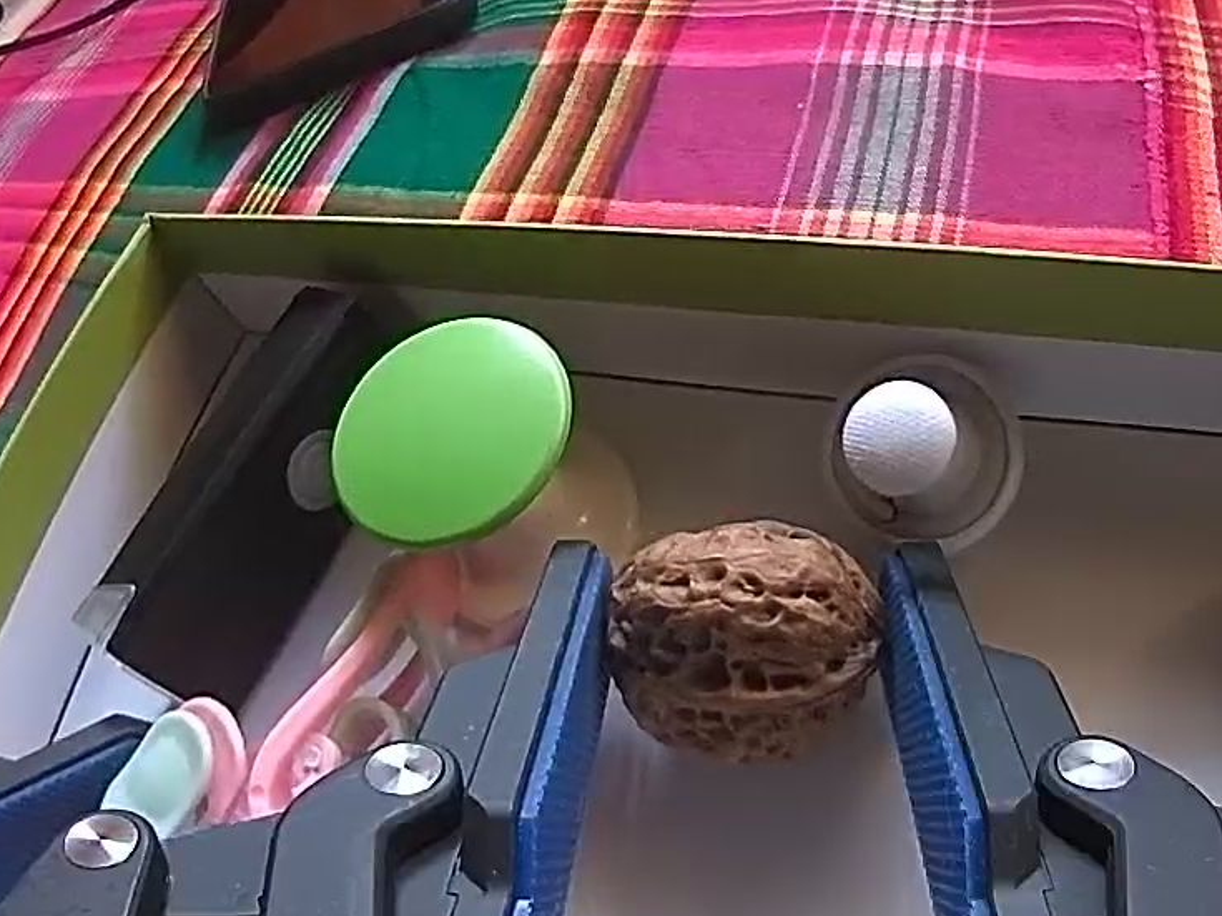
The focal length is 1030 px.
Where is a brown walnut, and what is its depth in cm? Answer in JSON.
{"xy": [747, 629], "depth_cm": 10.6}
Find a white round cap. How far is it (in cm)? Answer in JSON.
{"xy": [895, 428], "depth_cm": 11.1}
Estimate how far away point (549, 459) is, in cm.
11.9
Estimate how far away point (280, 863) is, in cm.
6.4
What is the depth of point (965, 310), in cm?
12.6
